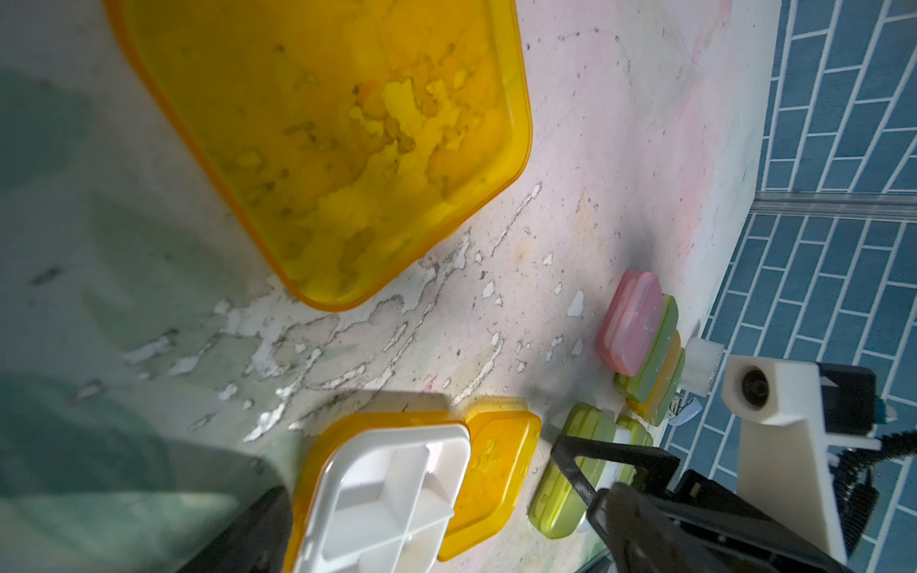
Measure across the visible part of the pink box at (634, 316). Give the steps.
Actual span: about 7.5 cm
Opposite edges: (613, 367), (652, 274)
Apparent span = sqrt((652 - 613)^2 + (367 - 274)^2) = 101 px
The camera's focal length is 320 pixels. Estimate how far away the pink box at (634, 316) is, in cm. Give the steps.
Distance = focal length * actual span / apparent span = 320 * 7.5 / 101 = 23.8 cm
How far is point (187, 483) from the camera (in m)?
0.079
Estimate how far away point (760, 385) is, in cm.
15.5
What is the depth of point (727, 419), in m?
0.652
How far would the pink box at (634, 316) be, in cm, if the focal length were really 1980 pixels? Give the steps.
Distance = focal length * actual span / apparent span = 1980 * 7.5 / 101 = 147.0 cm
